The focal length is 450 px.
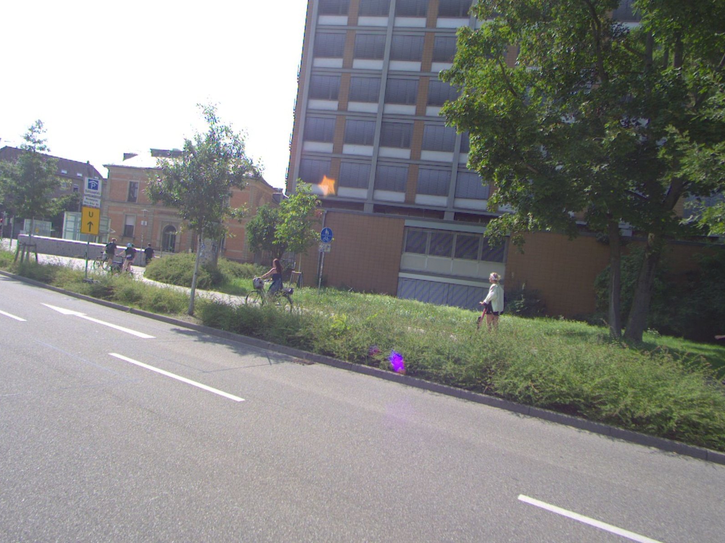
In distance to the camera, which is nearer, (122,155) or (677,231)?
(677,231)

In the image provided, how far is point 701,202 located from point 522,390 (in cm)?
395

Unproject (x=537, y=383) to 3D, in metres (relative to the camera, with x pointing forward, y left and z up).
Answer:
(6.80, -2.62, -1.62)

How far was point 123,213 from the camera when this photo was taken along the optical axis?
55126mm

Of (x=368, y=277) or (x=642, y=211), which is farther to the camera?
(x=368, y=277)

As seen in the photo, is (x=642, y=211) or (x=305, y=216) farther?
(x=305, y=216)

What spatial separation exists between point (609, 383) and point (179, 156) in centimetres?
1047

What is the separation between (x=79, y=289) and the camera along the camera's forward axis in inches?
543

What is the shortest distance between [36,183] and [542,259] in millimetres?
24305

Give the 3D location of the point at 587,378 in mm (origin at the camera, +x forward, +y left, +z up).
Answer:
(6594, -3261, -1500)

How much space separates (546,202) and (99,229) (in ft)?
47.7

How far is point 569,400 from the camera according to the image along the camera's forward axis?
6.35m

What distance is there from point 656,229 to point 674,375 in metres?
8.17

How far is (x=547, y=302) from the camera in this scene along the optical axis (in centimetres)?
2439

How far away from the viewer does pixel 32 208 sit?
18.1 m

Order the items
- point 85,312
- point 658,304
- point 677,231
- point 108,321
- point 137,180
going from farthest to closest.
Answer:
point 137,180, point 658,304, point 677,231, point 85,312, point 108,321

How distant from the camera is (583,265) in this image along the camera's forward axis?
24138 millimetres

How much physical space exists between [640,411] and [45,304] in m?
12.6

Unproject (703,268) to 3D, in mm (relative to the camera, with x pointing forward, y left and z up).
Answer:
(22877, -16820, 143)

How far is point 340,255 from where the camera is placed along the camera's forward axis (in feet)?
87.5

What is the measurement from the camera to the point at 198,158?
11.4 meters

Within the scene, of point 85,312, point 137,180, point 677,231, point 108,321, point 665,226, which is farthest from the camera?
point 137,180

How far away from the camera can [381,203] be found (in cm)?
3843
